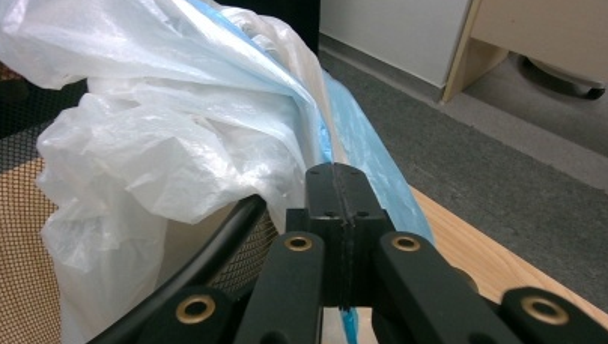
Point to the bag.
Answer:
[157,140]

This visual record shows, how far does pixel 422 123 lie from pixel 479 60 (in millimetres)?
439

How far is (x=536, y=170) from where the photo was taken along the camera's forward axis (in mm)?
1225

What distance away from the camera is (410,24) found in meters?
1.438

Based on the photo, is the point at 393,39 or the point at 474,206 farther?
the point at 393,39

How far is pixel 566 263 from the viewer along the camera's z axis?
0.975 metres

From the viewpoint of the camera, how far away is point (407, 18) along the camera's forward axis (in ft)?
4.696

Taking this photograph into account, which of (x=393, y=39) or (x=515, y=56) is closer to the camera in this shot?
(x=393, y=39)

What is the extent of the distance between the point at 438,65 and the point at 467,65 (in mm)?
135

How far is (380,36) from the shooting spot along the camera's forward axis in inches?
62.73

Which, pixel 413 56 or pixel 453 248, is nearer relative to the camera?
pixel 453 248

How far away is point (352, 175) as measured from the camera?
4.32 inches

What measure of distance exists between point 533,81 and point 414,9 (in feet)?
2.444

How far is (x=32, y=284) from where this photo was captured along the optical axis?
369 millimetres

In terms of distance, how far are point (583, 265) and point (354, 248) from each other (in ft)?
4.059

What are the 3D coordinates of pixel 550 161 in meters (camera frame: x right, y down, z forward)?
(0.949, -0.041, 1.254)

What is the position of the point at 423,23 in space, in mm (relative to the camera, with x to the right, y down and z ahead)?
(511, -637, 1388)

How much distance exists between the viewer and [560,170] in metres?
1.221
